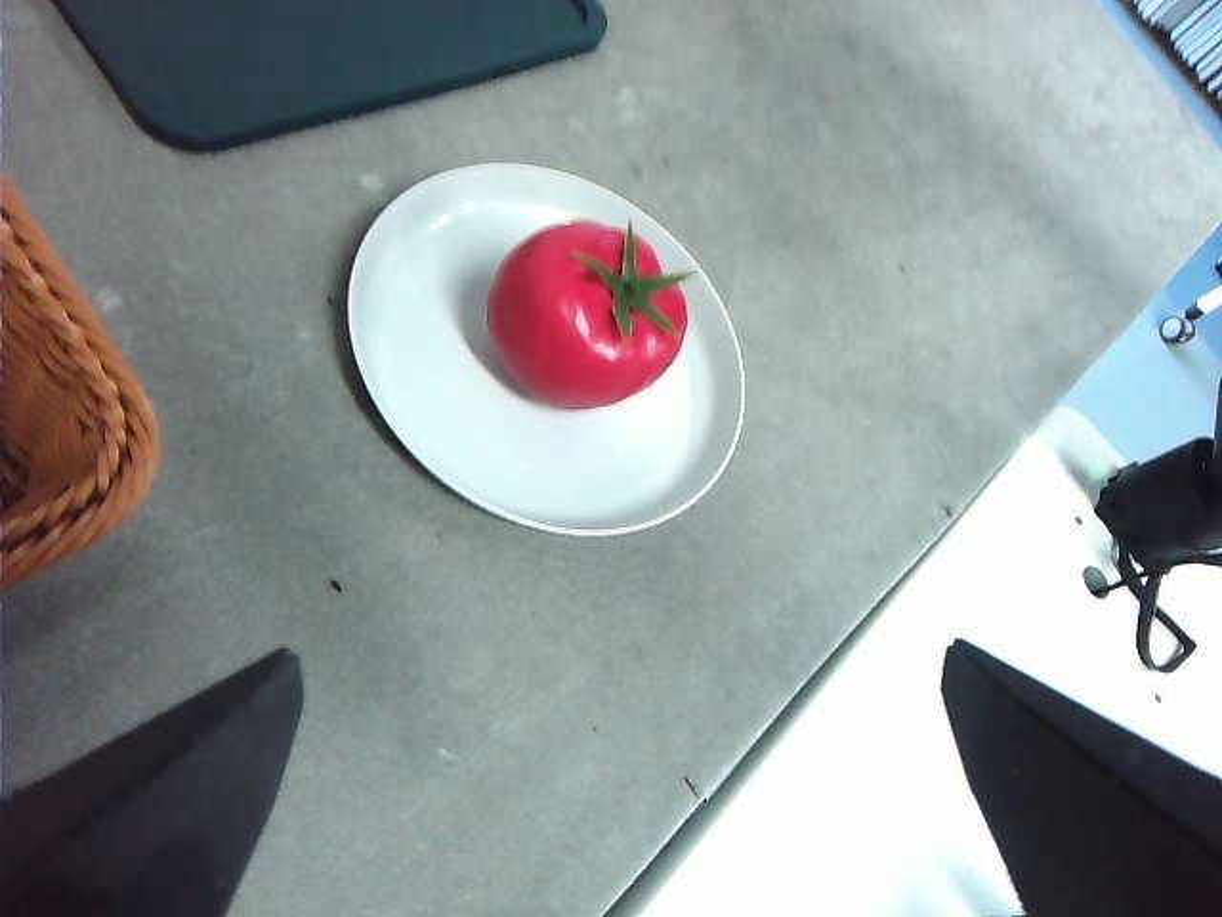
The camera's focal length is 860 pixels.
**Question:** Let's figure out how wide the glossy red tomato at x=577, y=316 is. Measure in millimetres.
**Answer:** 83 millimetres.

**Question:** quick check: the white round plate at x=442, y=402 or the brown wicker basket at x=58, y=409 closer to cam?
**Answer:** The brown wicker basket.

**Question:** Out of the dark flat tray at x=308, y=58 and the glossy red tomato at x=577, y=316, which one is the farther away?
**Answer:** The dark flat tray.

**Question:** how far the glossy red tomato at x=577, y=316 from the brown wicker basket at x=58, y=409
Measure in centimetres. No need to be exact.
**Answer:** 17 centimetres.

